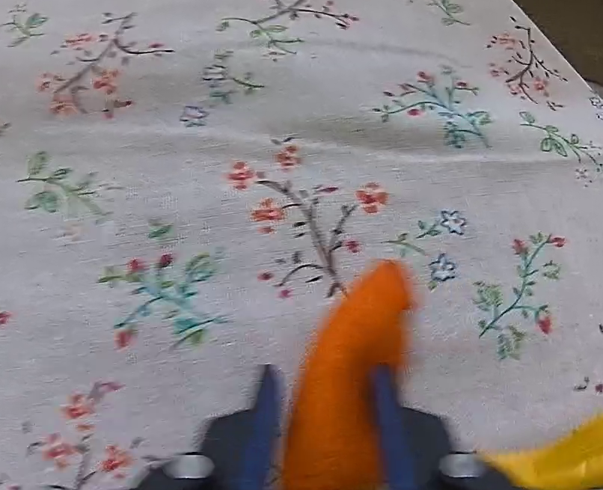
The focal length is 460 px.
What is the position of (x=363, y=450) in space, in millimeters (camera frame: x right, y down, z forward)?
(15, 51, 107)

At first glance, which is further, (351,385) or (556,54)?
(556,54)

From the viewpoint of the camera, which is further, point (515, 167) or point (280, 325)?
point (515, 167)

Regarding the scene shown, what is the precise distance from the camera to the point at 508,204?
0.517ft

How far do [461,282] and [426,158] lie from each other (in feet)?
0.155

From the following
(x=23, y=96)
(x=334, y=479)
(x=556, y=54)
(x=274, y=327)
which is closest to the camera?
(x=334, y=479)

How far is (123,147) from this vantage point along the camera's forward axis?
0.504ft

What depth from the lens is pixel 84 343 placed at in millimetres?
129

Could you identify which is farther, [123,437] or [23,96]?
[23,96]

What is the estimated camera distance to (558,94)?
193mm

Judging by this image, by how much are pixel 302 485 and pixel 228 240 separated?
76 mm

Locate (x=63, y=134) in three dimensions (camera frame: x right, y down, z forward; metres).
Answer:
(-0.090, -0.042, 0.154)

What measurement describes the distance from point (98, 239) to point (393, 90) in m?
0.121

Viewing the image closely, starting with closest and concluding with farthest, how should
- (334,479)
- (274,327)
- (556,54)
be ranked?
(334,479)
(274,327)
(556,54)

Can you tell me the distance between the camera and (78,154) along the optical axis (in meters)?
0.152

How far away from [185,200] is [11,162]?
75mm

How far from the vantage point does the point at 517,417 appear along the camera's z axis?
0.420 feet

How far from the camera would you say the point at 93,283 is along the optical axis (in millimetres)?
136

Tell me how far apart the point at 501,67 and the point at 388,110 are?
0.073 m

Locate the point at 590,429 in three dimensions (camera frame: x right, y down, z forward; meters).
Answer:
(0.076, 0.048, 0.098)

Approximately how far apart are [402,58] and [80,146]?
0.131 meters

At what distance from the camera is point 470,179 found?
0.160 meters

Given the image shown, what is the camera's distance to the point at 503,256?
14.9 centimetres
